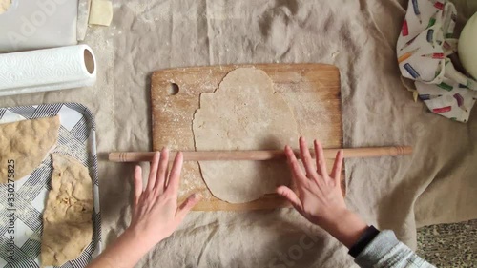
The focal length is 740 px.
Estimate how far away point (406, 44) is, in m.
1.262
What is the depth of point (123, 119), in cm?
127.6
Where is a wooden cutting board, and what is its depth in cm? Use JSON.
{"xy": [286, 79], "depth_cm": 125.6}
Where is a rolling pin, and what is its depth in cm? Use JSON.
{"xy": [255, 154], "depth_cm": 122.1}
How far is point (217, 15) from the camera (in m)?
1.287
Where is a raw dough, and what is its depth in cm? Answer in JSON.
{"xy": [243, 131], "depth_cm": 124.3}
